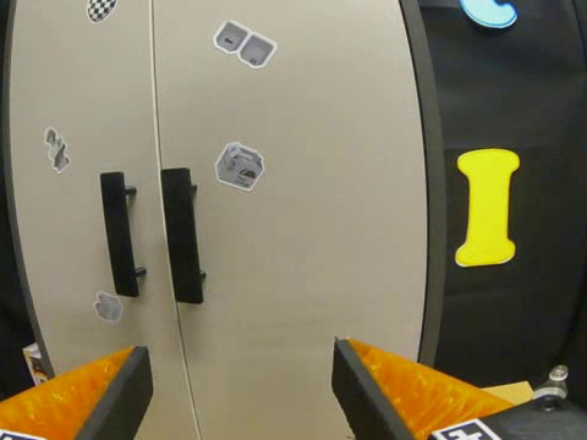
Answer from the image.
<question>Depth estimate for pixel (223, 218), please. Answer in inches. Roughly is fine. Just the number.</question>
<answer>15</answer>
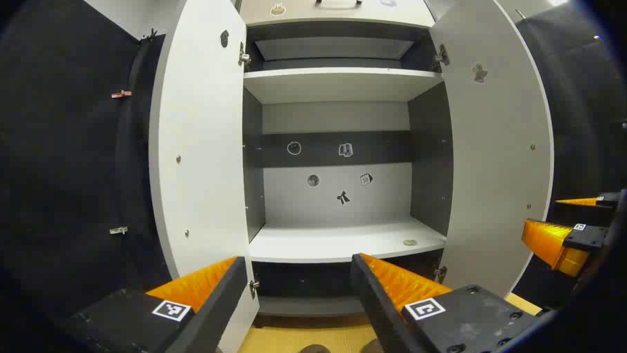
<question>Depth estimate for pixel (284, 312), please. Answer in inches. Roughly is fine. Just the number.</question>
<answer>18</answer>
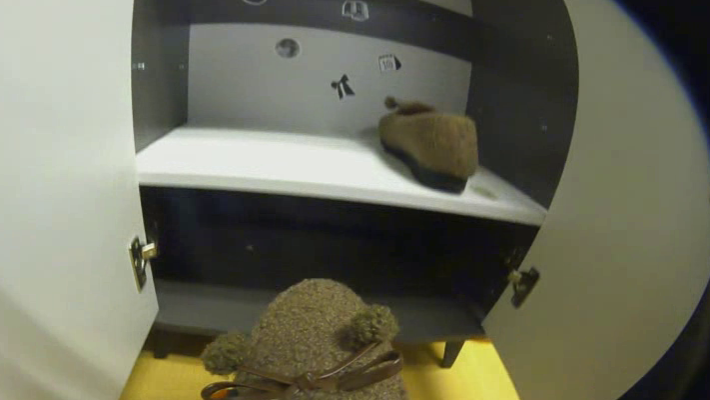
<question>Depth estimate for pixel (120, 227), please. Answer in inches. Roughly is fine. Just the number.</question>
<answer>8</answer>
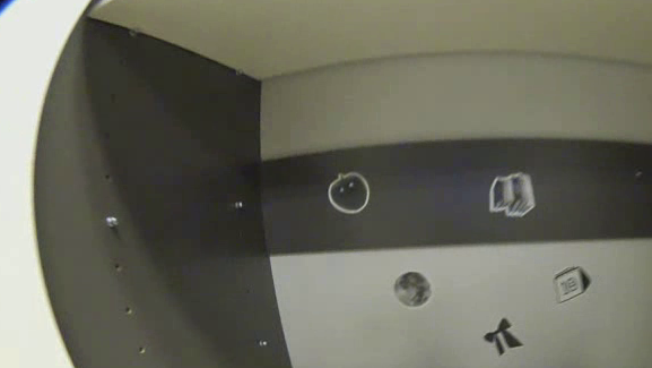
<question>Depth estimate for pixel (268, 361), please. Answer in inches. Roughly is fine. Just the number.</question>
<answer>14</answer>
